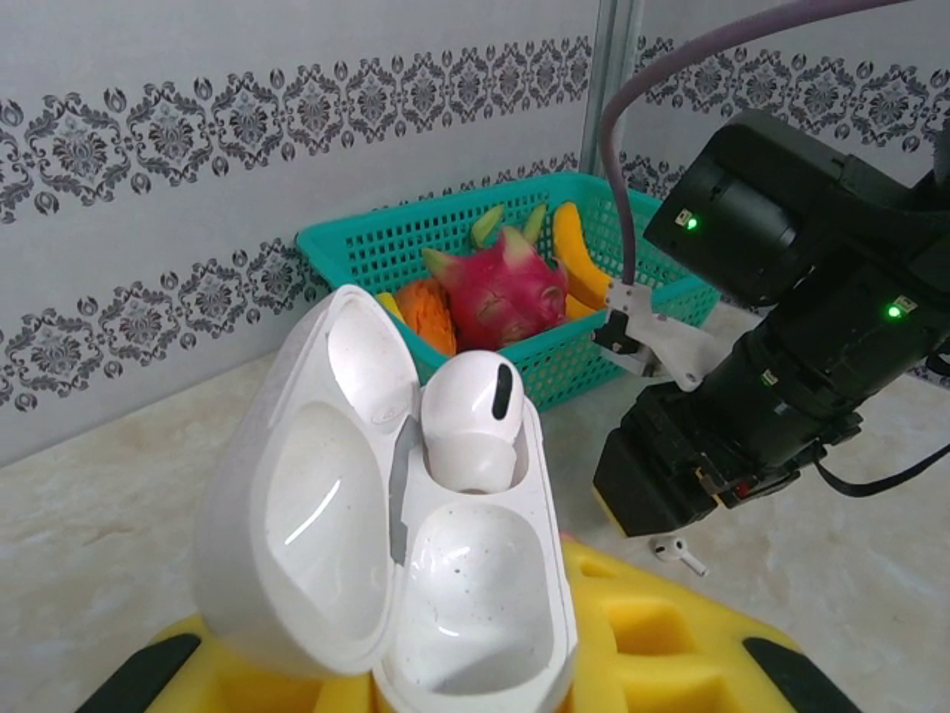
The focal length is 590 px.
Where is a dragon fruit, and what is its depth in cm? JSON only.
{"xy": [506, 296], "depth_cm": 47.1}
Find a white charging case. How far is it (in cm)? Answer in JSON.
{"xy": [342, 565], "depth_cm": 5.8}
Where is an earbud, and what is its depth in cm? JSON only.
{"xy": [671, 548], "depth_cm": 35.4}
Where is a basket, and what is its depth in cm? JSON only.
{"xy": [371, 251], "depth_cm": 56.1}
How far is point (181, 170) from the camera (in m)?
0.429
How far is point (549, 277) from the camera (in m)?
0.485
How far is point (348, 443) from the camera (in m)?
0.068
